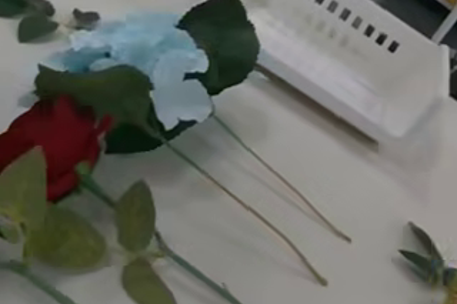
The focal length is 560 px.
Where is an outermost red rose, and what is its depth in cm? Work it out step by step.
Pixel: (66, 134)
Edges: (10, 124), (81, 162)
Size in the image = √((81 - 10)² + (162 - 124)²) = 81 px
Physical size ≈ 5.4 cm
Distance from the camera = focal length × physical size / size in the image = 560 × 5.4 / 81 = 37.3 cm
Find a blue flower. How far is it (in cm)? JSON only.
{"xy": [166, 56], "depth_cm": 45.6}
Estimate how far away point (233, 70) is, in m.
0.572
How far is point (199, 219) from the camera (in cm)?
49.8
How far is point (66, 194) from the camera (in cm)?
39.8
